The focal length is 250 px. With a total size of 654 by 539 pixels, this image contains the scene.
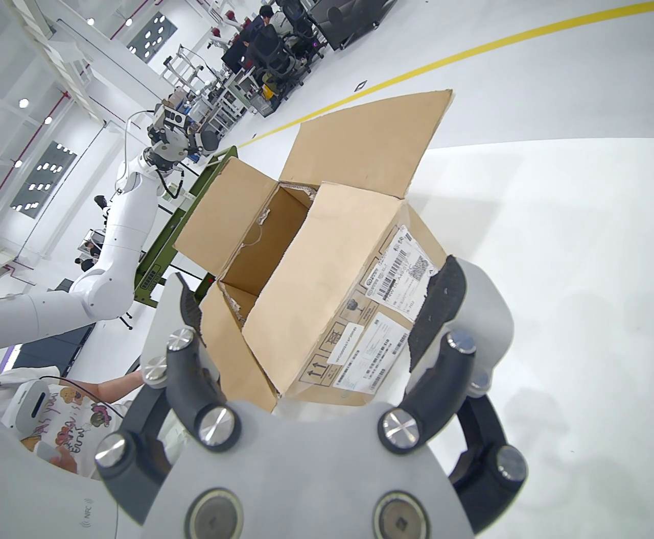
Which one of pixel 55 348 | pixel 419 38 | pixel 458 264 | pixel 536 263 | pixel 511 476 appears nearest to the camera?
pixel 511 476

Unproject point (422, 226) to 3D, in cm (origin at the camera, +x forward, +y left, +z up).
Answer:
(27.3, -11.7, 3.7)

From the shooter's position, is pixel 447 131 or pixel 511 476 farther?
pixel 447 131

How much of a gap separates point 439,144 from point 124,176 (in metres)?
1.464

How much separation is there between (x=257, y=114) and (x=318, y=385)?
523.7 centimetres

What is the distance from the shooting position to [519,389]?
0.757ft

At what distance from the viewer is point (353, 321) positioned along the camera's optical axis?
24.9 centimetres

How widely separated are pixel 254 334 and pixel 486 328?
27.1 centimetres

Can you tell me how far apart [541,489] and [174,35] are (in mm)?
7591

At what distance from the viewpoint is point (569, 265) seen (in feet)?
0.799

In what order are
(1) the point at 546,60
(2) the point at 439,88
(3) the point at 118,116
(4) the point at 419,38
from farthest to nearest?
(3) the point at 118,116
(4) the point at 419,38
(2) the point at 439,88
(1) the point at 546,60

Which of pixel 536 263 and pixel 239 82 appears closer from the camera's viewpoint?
pixel 536 263

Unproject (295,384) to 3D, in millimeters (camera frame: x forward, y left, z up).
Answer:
(236, 24, -123)

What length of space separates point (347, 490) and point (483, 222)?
1.234ft

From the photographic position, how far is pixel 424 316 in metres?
0.089

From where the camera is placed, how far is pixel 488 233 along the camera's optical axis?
0.322 metres

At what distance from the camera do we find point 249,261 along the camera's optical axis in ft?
1.610

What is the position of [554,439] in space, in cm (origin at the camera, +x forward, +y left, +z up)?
(19.5, -21.6, -16.5)

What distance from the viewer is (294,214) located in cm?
51.3

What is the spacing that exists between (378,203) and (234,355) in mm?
259

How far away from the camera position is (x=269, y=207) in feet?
1.574

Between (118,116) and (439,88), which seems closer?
(439,88)

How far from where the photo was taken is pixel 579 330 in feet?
0.711
